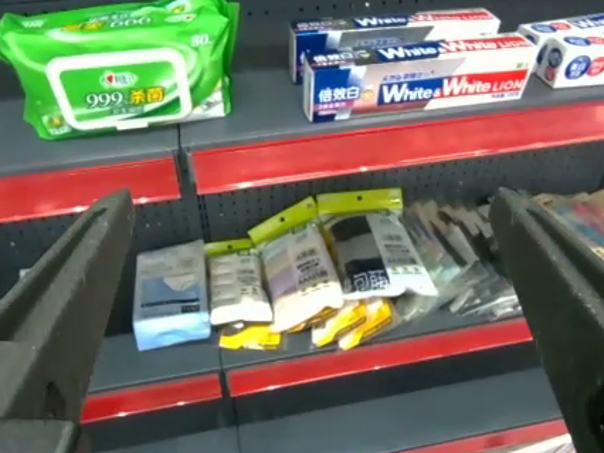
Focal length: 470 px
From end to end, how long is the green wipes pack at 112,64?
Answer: About 18.0 cm
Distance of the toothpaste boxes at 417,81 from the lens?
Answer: About 42.9 cm
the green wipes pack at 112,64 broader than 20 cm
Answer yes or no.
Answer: No
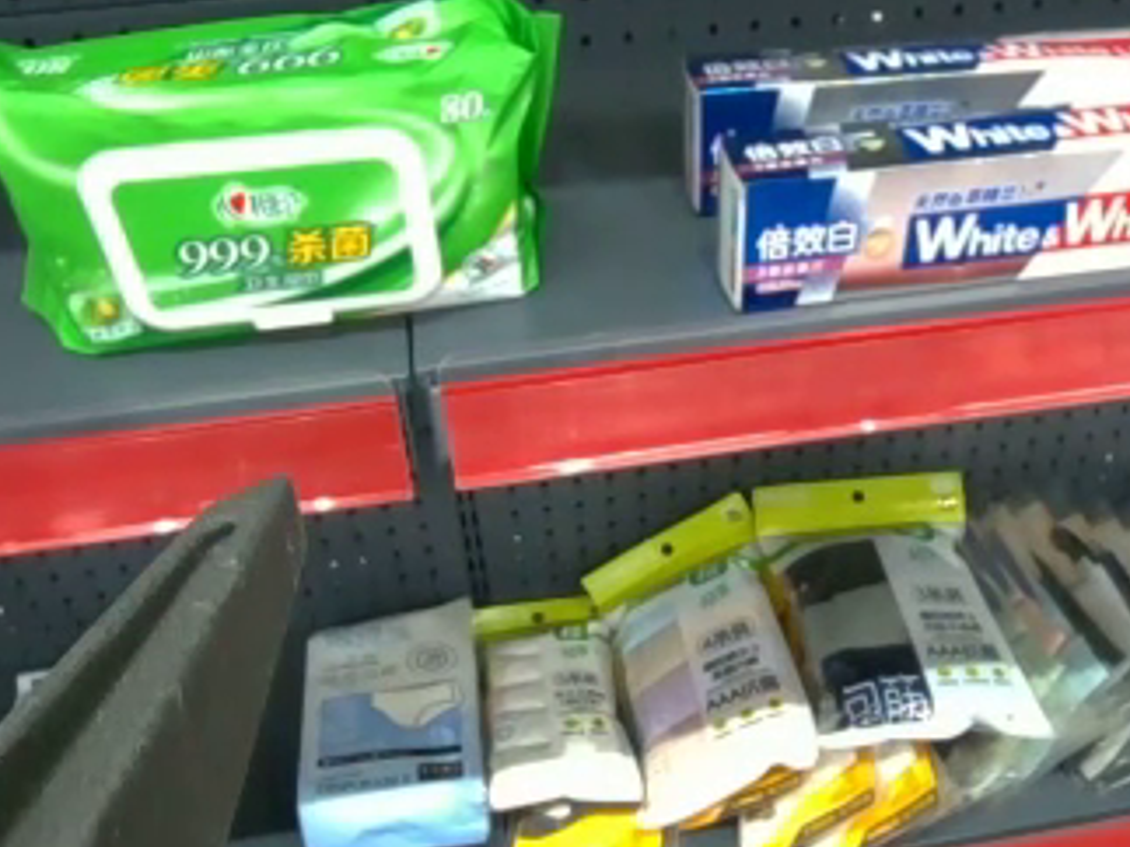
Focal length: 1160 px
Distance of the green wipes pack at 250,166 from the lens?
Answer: About 38.3 cm
